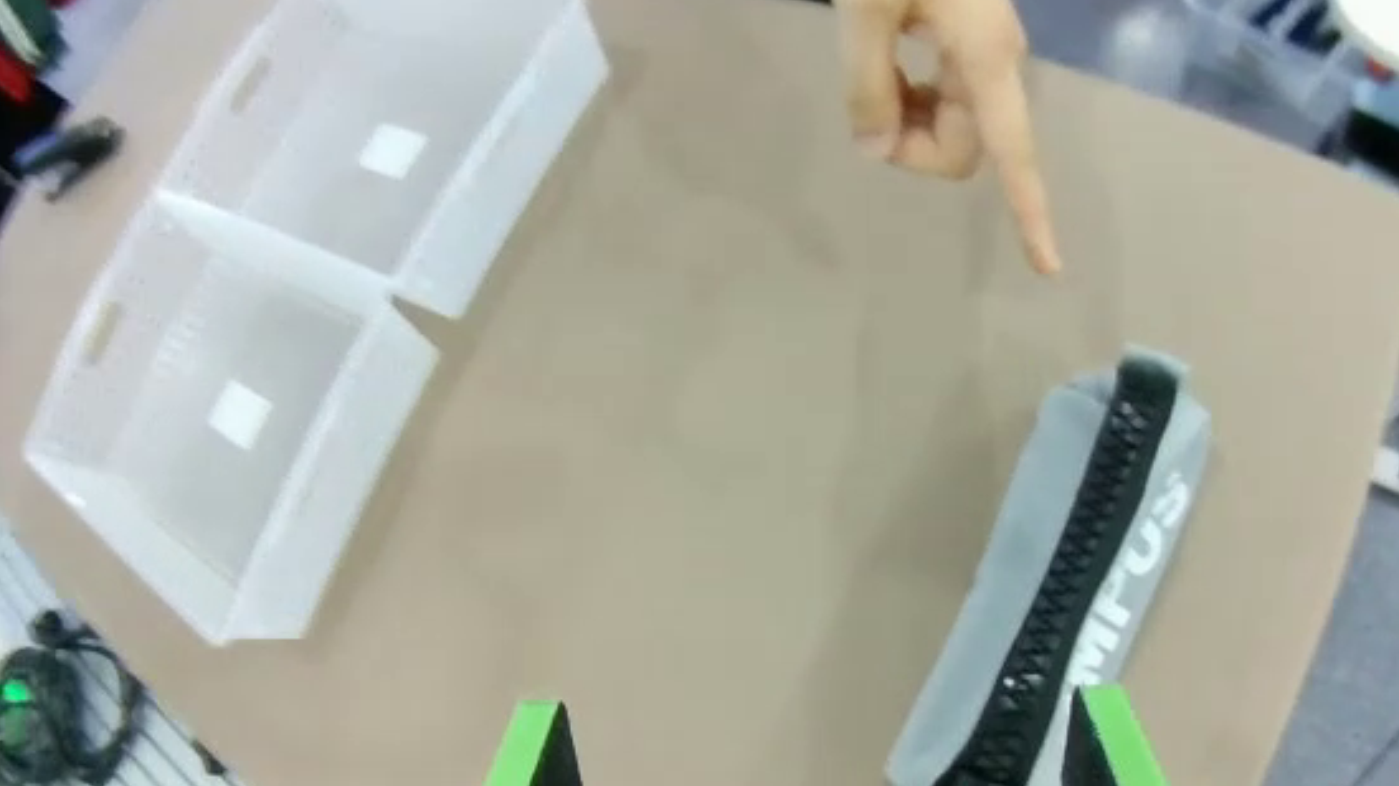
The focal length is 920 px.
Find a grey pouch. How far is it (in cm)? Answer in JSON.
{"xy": [1113, 460], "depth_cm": 34.2}
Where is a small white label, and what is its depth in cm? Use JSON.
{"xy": [239, 412], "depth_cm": 54.0}
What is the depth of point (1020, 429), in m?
0.441
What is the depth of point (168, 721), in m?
0.643
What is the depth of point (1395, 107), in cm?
91.4
